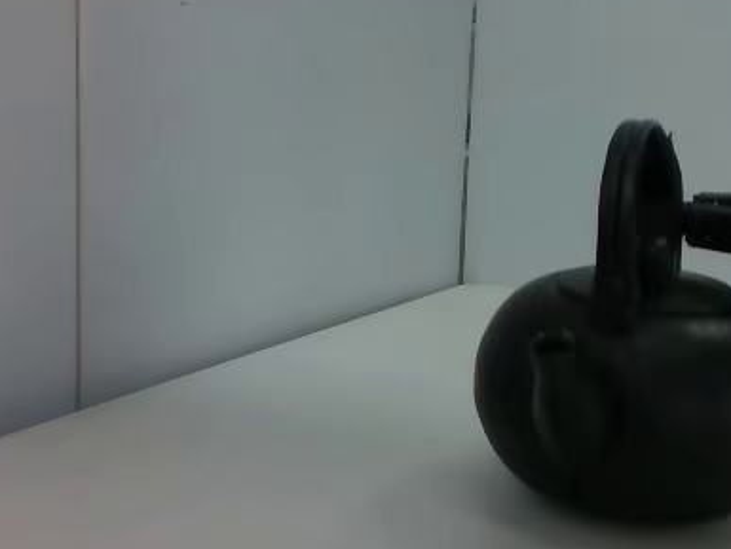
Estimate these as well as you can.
1. depth from camera for pixel 354,481
(Unit: m) Digits only.
0.516
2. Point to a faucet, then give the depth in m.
Not in view.
3. I want to know how far the teapot at pixel 642,401 is from the camera. (Unit: m) Digits only.
0.426
4. Judging from the image, how far is pixel 152,498 from pixel 109,386? (Unit: m) Digits only.
0.147
5. Tell me the distance from the camera to the ruler at pixel 530,411. (Unit: m) Digits only.
Ruler not found.
